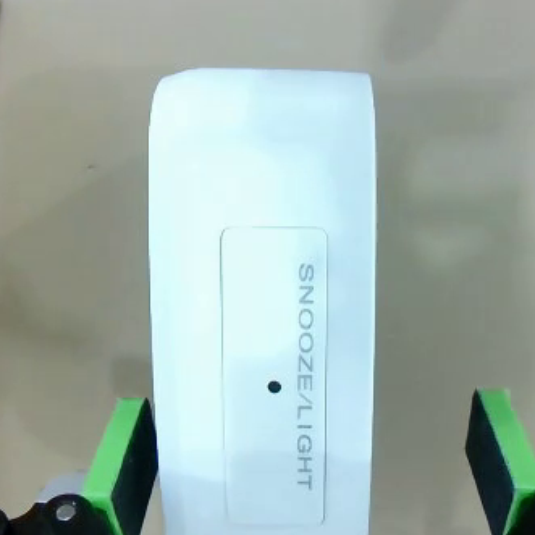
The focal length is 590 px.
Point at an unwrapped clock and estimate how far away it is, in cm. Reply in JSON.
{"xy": [262, 327], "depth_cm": 11.6}
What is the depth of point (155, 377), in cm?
11.8
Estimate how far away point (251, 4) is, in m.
0.185
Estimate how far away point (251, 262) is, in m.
0.116
